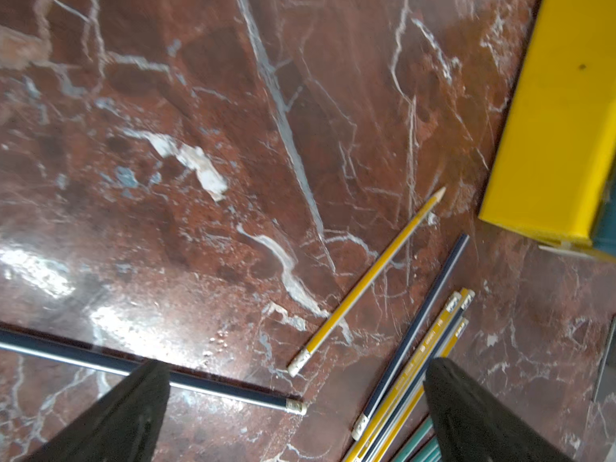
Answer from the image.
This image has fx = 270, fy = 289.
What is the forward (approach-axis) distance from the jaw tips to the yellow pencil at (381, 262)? Ignoring sideways offset, the yellow pencil at (381, 262) is ahead of the fingertips along the gripper's axis by 4.2 inches.
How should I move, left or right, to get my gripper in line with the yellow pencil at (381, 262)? Horizontally, the yellow pencil at (381, 262) is offset from the gripper to the right.
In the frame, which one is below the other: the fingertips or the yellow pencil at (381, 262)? The fingertips appear below the yellow pencil at (381, 262) in the frame.
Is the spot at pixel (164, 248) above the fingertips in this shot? Yes.
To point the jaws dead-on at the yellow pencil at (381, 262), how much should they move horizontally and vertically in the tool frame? Aligning the claw with the yellow pencil at (381, 262) in the gripper frame takes 2.6 inches to the right and 1.2 inches down.
